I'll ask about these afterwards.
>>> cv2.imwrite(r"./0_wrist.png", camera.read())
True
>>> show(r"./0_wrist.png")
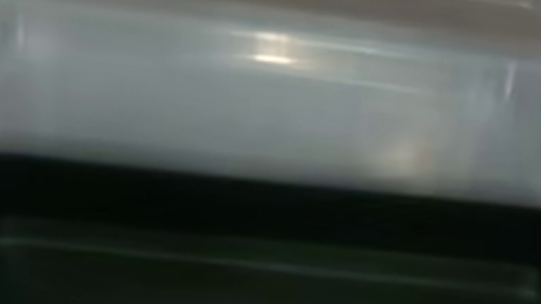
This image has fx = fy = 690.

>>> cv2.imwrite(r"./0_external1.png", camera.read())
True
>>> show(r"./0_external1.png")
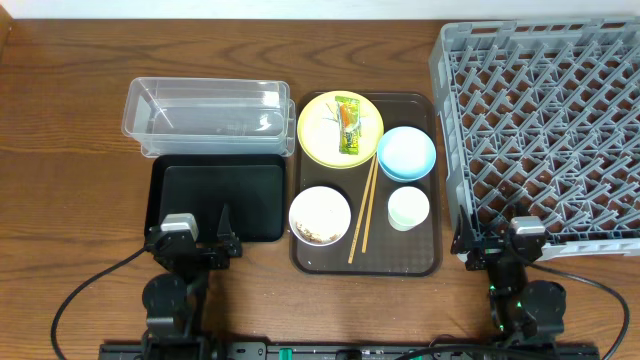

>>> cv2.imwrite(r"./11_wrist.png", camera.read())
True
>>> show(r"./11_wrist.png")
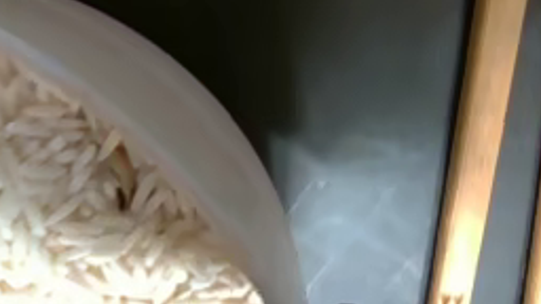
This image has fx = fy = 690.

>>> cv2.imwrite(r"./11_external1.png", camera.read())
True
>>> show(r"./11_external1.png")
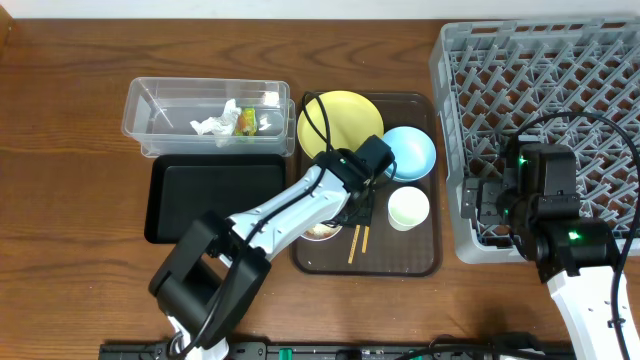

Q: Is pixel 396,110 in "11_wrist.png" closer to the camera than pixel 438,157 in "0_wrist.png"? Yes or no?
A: yes
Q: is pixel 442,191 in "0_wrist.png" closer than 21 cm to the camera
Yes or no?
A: no
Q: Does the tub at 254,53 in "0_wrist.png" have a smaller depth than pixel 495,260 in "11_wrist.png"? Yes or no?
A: no
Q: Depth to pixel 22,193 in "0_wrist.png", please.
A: 29.1 cm
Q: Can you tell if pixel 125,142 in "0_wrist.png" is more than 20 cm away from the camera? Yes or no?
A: yes
